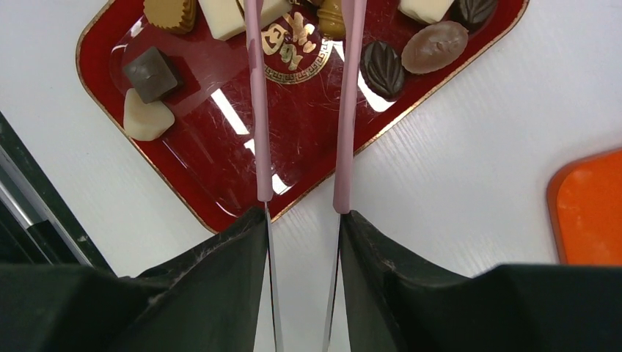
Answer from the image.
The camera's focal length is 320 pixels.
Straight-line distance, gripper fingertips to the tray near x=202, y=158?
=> 105mm.
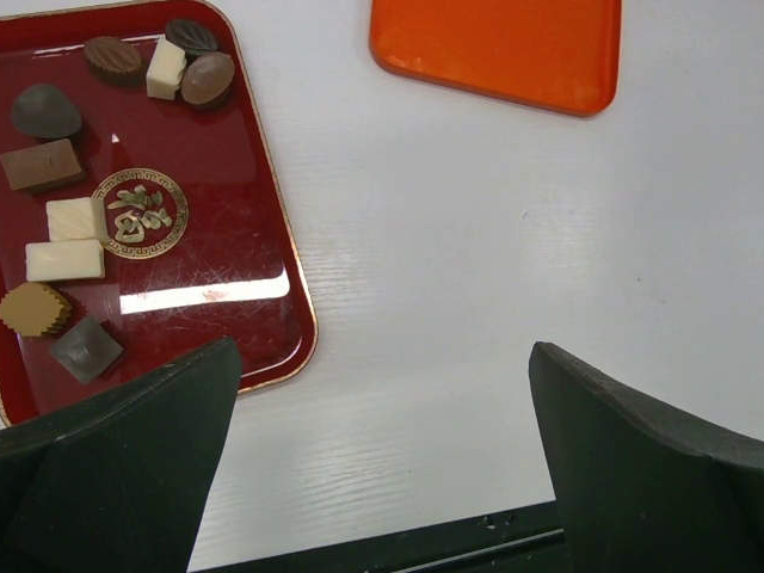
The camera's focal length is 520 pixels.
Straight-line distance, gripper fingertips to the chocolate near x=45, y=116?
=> 259mm.
